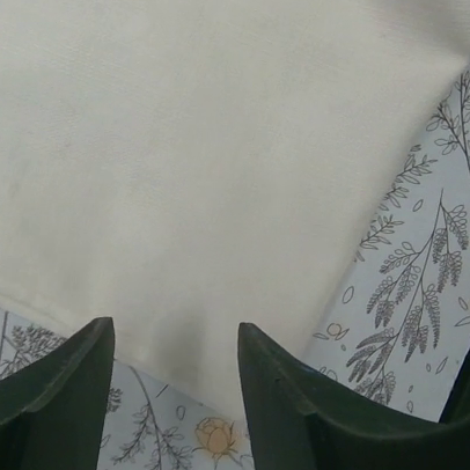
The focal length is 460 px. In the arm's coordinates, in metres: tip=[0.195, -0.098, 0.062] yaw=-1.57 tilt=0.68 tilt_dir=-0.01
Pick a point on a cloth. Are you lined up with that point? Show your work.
Cloth: at (147, 161)
Where the gripper would land if lowered vertically: (174, 296)
Offset right in the picture ~ -0.011 m
Offset up in the picture ~ 0.056 m
Picture right, in the arm's axes = (cos(yaw), sin(yaw)) = (cos(-1.57), sin(-1.57)) = (0.001, -1.000)
Picture up, in the arm's axes = (-sin(yaw), cos(yaw)) = (1.000, 0.001)
Move = offset right * picture right + offset up * picture up = -0.011 * (0.001, -1.000) + 0.056 * (1.000, 0.001) = (0.056, 0.011) m
Target = tip + move = (0.195, -0.098) + (0.056, 0.011) = (0.251, -0.087) m
Distance to move = sqrt(0.056**2 + 0.011**2) = 0.057 m
Lined up (within 0.02 m)? 0.057 >= 0.02, so no
